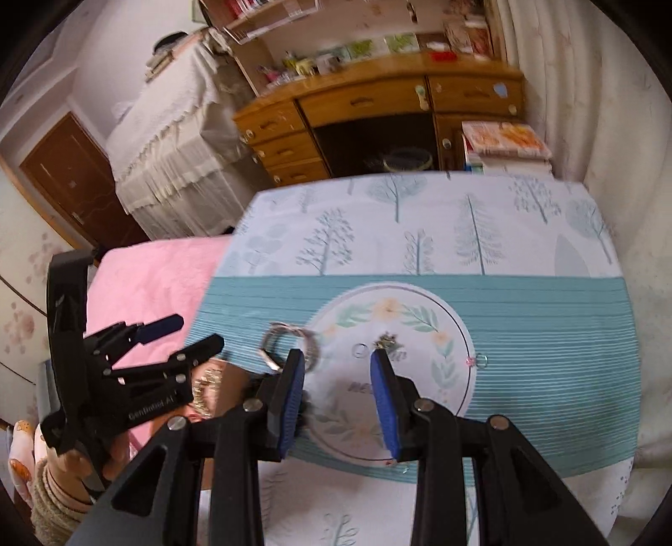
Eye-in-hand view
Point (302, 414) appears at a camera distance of 254 mm.
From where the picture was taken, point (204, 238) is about 772 mm away.
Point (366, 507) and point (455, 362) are 171 mm apart.
